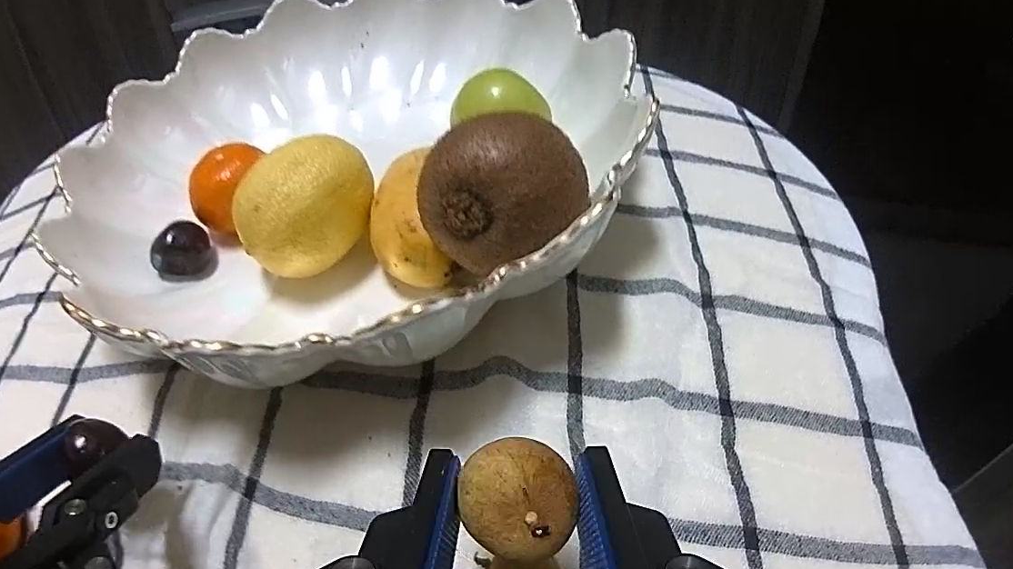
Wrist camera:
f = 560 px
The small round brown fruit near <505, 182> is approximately 5 cm in width.
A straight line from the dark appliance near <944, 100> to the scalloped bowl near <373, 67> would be 51 cm long.
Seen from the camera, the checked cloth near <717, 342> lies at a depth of 22 cm.
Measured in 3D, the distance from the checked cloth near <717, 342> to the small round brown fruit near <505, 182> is 11 cm.
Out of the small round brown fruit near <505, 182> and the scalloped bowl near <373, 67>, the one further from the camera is the scalloped bowl.
